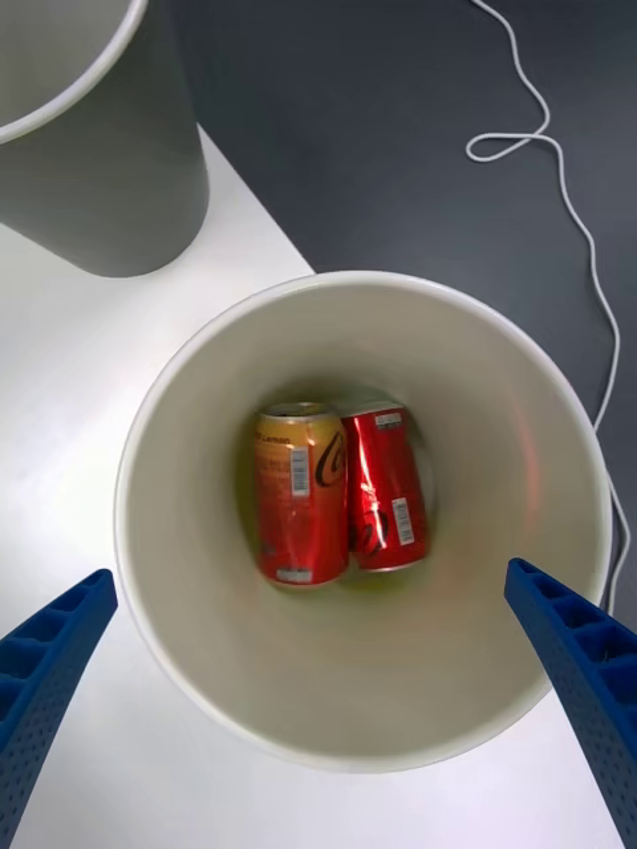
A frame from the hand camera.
Question: Compare the depth of the gray bin at (113, 199) and the green bin at (173, 638); which is closer to the camera?
Answer: green bin

Question: Estimate the can at (300, 499)'s real width, not how big it looks in the image. Measure in centimetres. Number only.
Answer: 6.0

Question: How far does the can at (300, 499) extend at its longest (centimetres)? Number only.
Answer: 12.0

